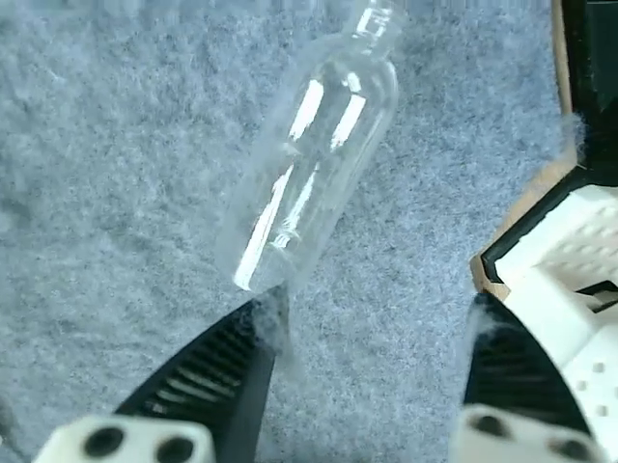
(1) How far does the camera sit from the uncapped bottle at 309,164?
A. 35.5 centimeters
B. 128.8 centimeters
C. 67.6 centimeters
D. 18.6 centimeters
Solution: D
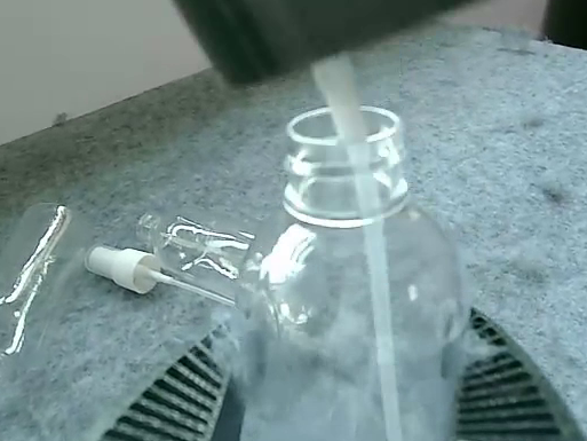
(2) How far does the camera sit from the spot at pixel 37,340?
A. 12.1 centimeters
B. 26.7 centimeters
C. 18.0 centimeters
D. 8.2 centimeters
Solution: B
